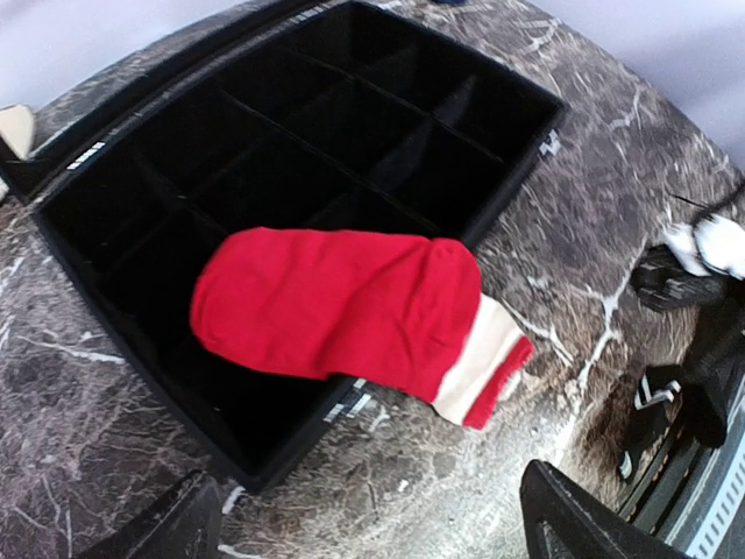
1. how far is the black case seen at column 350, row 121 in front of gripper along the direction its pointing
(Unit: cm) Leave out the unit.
27.2
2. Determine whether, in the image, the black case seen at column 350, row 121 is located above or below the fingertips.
above
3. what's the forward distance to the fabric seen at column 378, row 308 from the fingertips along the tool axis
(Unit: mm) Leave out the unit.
106
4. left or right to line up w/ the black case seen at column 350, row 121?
left
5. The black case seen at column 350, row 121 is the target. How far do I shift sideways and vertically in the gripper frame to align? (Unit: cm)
left: 1.4, up: 8.0
